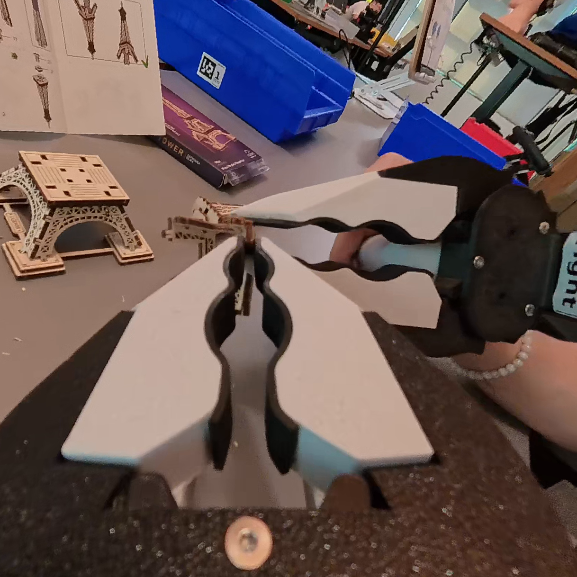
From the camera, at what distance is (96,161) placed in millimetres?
232

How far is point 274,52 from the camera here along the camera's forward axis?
1.511ft

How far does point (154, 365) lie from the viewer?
0.08 metres

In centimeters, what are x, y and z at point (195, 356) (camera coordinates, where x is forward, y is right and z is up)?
(8.2, -2.1, -1.5)

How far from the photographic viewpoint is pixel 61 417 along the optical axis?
0.07 metres

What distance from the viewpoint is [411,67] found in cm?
106.2

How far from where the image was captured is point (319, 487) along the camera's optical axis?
7.6 cm

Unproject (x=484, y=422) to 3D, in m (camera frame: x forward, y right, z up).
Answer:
(0.075, 0.035, -0.024)

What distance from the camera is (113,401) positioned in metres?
0.07

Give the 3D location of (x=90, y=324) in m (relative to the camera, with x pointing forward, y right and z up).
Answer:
(0.196, -0.108, -0.019)

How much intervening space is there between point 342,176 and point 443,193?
42.5cm

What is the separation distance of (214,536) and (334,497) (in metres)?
0.02

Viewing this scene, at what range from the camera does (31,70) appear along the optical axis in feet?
0.85

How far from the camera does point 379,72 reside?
475.8 centimetres
